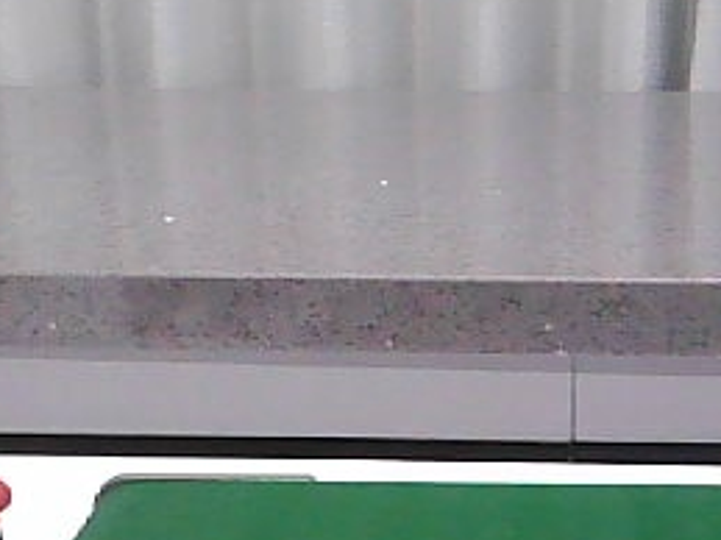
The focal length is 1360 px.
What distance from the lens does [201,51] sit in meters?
1.27

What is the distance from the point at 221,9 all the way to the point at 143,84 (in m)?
0.10

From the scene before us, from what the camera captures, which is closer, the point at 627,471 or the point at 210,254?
the point at 627,471

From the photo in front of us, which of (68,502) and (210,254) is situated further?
(210,254)

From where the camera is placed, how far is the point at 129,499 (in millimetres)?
486

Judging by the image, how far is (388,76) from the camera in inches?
50.99

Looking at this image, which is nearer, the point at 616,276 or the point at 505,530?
the point at 505,530

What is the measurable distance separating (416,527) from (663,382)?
0.24 meters

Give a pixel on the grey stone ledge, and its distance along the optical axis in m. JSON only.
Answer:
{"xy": [457, 254], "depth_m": 0.688}

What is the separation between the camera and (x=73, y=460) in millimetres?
693

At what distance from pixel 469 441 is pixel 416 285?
8.9 centimetres

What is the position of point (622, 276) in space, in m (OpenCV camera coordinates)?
(0.125, 0.003, 0.643)

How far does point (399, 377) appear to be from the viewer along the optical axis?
0.67m

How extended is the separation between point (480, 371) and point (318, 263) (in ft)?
0.32

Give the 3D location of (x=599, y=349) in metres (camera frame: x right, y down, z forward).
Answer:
(0.115, 0.038, 0.650)

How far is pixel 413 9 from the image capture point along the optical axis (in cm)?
128.9

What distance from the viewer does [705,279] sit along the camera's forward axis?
0.63 m

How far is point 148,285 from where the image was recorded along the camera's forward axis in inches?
26.38
